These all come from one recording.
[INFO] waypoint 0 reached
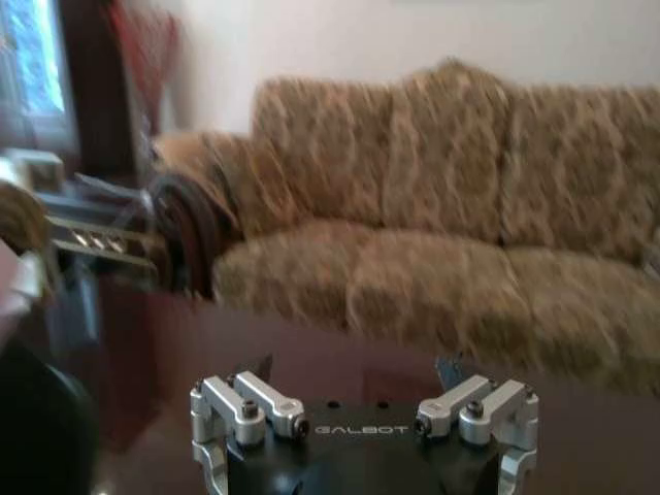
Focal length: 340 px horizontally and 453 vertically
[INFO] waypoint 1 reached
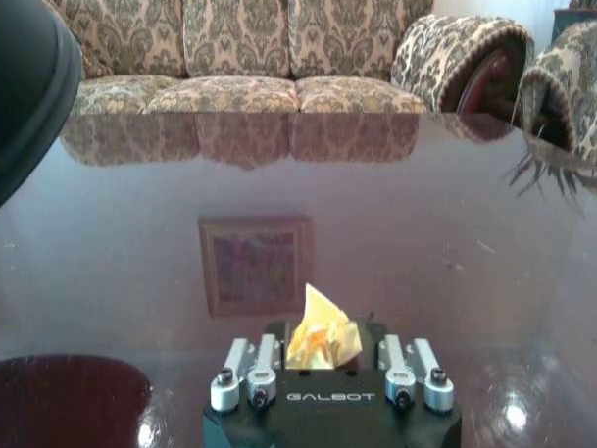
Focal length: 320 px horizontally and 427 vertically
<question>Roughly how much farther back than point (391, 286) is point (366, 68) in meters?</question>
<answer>1.35 m</answer>
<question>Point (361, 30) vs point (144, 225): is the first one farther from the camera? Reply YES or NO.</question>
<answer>YES</answer>
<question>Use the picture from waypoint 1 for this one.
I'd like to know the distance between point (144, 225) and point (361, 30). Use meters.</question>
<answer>1.52 m</answer>
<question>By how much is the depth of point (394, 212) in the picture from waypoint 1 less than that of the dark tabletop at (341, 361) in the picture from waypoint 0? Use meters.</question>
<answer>0.25 m</answer>
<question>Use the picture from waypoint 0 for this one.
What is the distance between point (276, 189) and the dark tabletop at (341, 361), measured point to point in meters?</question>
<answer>0.97 m</answer>
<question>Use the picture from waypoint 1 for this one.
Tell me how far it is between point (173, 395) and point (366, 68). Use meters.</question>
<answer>1.67 m</answer>
